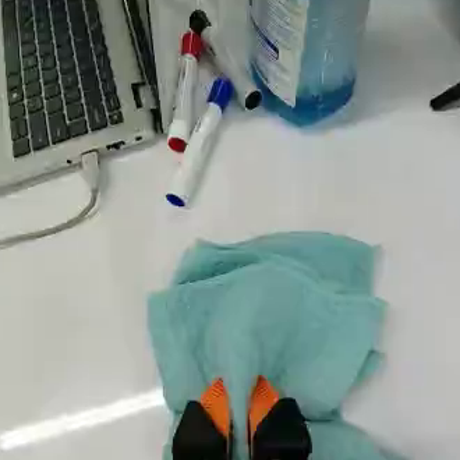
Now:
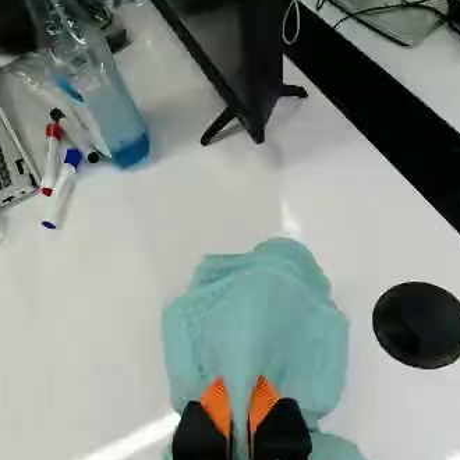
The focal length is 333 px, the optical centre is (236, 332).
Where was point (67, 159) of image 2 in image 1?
[213, 97]
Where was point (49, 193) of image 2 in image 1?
[181, 147]
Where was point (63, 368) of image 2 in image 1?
hidden
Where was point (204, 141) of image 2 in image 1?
[436, 104]
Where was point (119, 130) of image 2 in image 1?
[323, 63]
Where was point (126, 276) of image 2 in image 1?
hidden
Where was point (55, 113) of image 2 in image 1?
[196, 18]
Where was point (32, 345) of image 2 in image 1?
[138, 396]
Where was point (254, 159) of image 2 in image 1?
out of view
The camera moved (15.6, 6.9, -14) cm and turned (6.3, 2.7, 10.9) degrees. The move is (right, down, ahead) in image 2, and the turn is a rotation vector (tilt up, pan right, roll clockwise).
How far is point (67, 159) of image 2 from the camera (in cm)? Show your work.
Match in image 1: (213, 97)
Lens distortion: small
With the camera's turn undone = (213, 97) rotated by (-6.3, -2.7, -10.9) degrees = (161, 156)
Disparity in x = 161 − 67 = 94 px
Pixels from centre = 161 − 236 = -75 px
Depth = (focal length × move right − pixels from centre × move ahead) / disparity = (333 × 15.6 − (-75) × (-14)) / 94 = (5194.8 − 1050) / 94 = 4144.8 / 94 = 44.1 cm
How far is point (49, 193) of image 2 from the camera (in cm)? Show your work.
Match in image 1: (181, 147)
Lens distortion: small
With the camera's turn undone = (181, 147) rotated by (-6.3, -2.7, -10.9) degrees = (139, 205)
Disparity in x = 139 − 49 = 90 px
Pixels from centre = 139 − 236 = -97 px
Depth = (focal length × move right − pixels from centre × move ahead) / disparity = (333 × 15.6 − (-97) × (-14)) / 90 = (5194.8 − 1358) / 90 = 3836.8 / 90 = 42.6 cm
